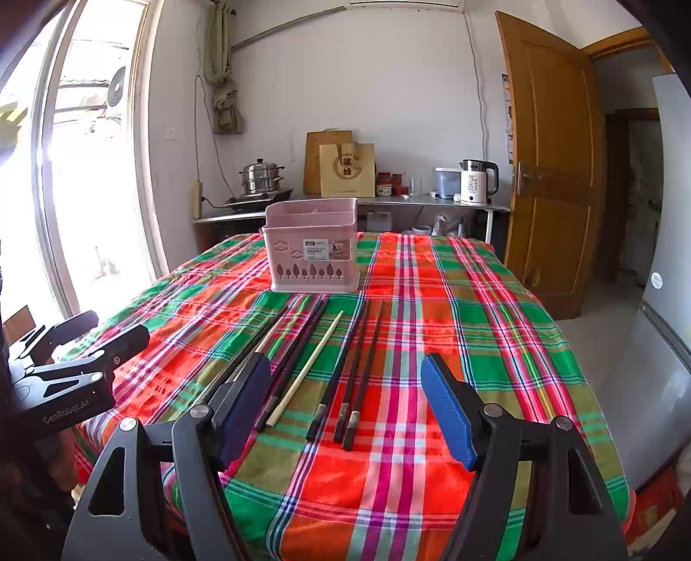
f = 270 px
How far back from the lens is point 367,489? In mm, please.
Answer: 146
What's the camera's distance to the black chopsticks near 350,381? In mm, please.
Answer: 248
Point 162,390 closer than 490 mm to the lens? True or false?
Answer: True.
